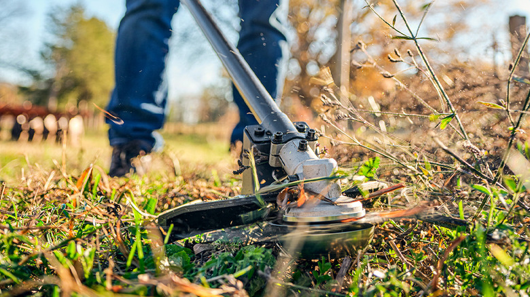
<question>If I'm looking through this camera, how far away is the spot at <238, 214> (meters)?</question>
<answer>It's roughly 0.635 meters from the lens.</answer>
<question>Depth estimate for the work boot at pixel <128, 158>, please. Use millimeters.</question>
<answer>Somewhere near 1199 millimeters.</answer>
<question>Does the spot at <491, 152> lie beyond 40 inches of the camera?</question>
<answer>no</answer>
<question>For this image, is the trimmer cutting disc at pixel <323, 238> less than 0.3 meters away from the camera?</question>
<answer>no</answer>
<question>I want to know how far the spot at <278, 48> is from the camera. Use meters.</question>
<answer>Roughly 1.235 meters from the viewpoint.</answer>
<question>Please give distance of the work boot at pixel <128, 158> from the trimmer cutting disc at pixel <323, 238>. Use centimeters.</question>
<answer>78.9 centimeters</answer>
